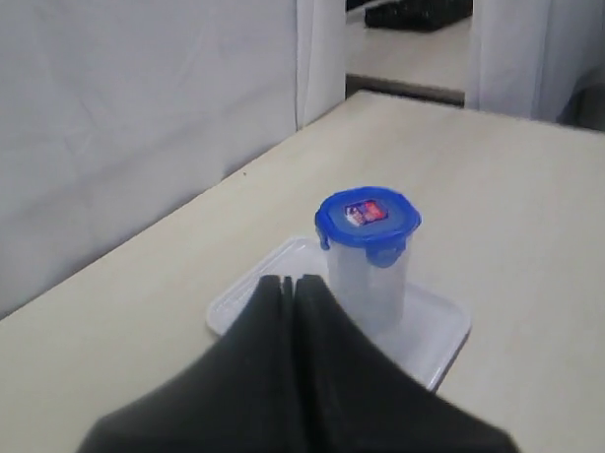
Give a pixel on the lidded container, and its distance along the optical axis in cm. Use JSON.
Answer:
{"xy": [370, 286], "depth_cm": 44.9}

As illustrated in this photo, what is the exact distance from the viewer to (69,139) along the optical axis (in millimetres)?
608

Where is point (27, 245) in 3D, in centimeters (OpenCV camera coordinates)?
(-34.1, 2.3, 60.5)

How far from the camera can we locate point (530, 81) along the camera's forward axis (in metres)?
0.94

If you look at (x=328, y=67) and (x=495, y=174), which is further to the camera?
(x=328, y=67)

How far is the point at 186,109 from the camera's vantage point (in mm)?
735

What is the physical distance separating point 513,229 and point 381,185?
20.9 cm

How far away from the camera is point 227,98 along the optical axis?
79.2cm

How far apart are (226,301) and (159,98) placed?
313 mm

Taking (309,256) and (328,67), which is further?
(328,67)

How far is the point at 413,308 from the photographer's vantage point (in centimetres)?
56.1

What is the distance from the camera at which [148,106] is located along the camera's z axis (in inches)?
26.83

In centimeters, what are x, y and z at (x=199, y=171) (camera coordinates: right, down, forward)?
(-17.0, -9.0, 79.4)

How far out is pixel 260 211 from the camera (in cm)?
75.7

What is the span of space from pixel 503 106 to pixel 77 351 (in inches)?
33.98

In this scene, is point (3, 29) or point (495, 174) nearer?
point (3, 29)

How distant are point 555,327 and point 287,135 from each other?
0.59 m

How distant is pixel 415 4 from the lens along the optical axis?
144.0 cm
